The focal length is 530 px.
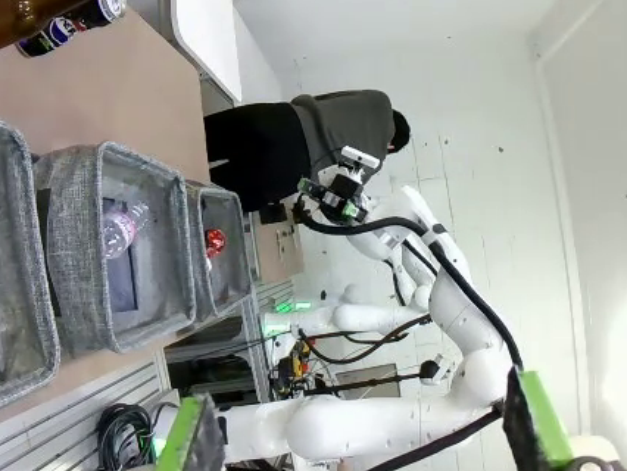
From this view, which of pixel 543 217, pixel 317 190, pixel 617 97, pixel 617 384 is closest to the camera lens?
pixel 317 190

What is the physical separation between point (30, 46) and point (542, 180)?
3931 mm

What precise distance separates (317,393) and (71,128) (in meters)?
2.30

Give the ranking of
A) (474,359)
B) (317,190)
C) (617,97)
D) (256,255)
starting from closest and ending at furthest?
1. (474,359)
2. (317,190)
3. (256,255)
4. (617,97)

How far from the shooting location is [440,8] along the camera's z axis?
3221 millimetres

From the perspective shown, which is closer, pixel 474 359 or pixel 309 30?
pixel 474 359

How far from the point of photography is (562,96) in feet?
11.32

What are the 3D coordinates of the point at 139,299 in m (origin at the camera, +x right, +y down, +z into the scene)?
(-0.253, 0.091, 0.743)

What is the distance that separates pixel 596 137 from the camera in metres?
3.05

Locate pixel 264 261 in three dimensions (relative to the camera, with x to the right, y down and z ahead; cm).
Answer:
(-20.0, 10.3, 215.3)

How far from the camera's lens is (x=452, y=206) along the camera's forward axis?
3.97m

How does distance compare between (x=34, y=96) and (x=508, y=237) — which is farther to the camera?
(x=508, y=237)

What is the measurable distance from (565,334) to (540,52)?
220.3cm

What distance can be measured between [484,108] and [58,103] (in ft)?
12.37

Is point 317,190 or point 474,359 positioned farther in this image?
point 317,190

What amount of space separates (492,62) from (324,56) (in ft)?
4.30

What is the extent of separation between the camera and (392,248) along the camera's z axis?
1152mm

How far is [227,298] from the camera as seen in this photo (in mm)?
1115

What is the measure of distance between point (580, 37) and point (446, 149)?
137.3 cm

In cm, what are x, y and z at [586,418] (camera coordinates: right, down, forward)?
(223.9, 150.0, 382.0)

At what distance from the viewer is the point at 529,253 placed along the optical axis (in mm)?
3886

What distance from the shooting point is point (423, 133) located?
13.088 ft

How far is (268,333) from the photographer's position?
216.4 cm
